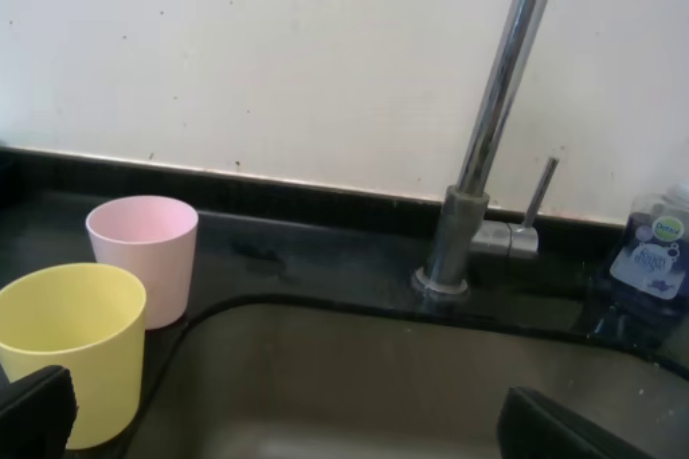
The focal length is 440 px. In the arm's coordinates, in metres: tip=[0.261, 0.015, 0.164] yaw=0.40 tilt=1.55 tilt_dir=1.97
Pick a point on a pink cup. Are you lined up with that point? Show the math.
Pink cup: at (143, 255)
Where the gripper would land, going straight down: below the picture
Error right in the picture ≈ -0.095 m
Error up in the picture ≈ 0.181 m
Picture right, in the arm's axes = (cos(yaw), sin(yaw)) = (cos(0.40), sin(0.40)) = (0.921, 0.389)
Picture up, in the arm's axes = (-sin(yaw), cos(yaw)) = (-0.389, 0.921)
Move = error right · picture right + error up · picture up = -0.095 · (0.921, 0.389) + 0.181 · (-0.389, 0.921) = (-0.158, 0.130) m
New position = tip + move = (0.261, 0.015) + (-0.158, 0.130) = (0.103, 0.145) m
Length of the move = √((-0.158)² + 0.130²) = 0.205 m
Lined up (within 0.02 m)? 0.205 ≥ 0.02, so no
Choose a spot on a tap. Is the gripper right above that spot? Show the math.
Tap: at (484, 148)
Where the gripper would land, going straight down: below the picture
Error right in the picture ≈ 0.158 m
Error up in the picture ≈ 0.291 m
Picture right, in the arm's axes = (cos(yaw), sin(yaw)) = (cos(0.40), sin(0.40)) = (0.921, 0.389)
Picture up, in the arm's axes = (-sin(yaw), cos(yaw)) = (-0.389, 0.921)
Move = error right · picture right + error up · picture up = 0.158 · (0.921, 0.389) + 0.291 · (-0.389, 0.921) = (0.032, 0.329) m
New position = tip + move = (0.261, 0.015) + (0.032, 0.329) = (0.293, 0.344) m
Length of the move = √(0.032² + 0.329²) = 0.331 m
Lined up (within 0.02 m)? 0.331 ≥ 0.02, so no
